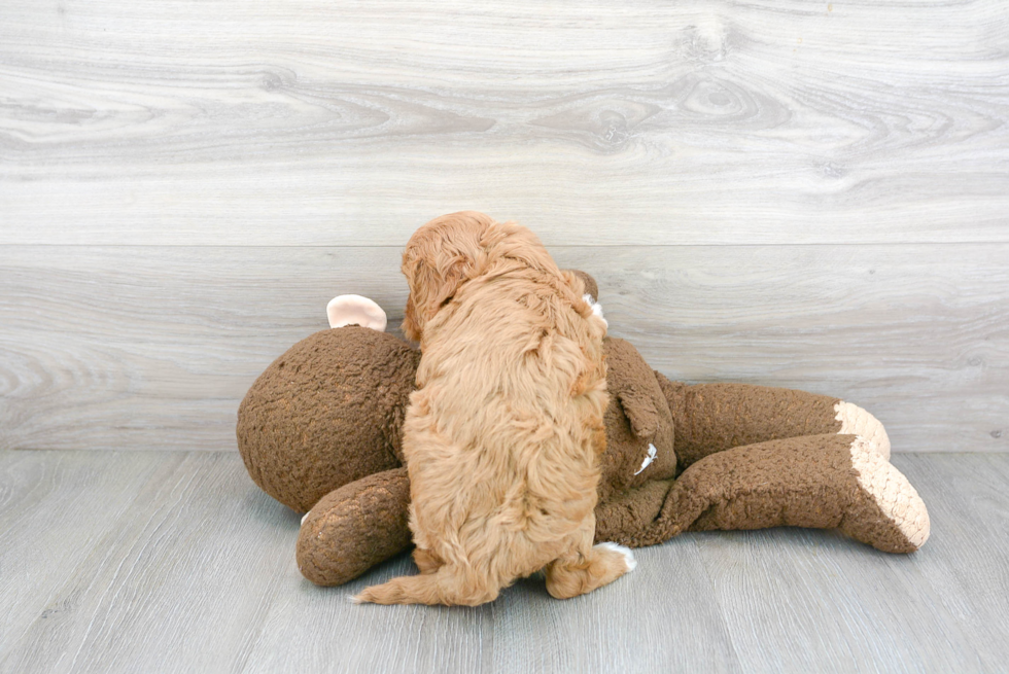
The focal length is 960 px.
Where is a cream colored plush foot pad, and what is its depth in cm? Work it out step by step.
Position in the image: (891, 493)
Edge pixels: (854, 442), (927, 539)
Size in the image = sqrt((927 - 854)^2 + (539 - 442)^2) = 121 px
Actual size ≈ 9.3 cm
Depth = focal length * actual size / size in the image = 960 * 9.3 / 121 = 73.8 cm
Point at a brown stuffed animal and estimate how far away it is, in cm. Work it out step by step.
Position in the image: (645, 453)
Edge pixels: (238, 432), (912, 489)
Size in the image = sqrt((912 - 238)^2 + (489 - 432)^2) = 676 px
Actual size ≈ 53.1 cm
Depth = focal length * actual size / size in the image = 960 * 53.1 / 676 = 75.4 cm
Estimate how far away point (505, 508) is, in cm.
63.7
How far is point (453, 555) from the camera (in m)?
0.644
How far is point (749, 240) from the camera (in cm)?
83.7
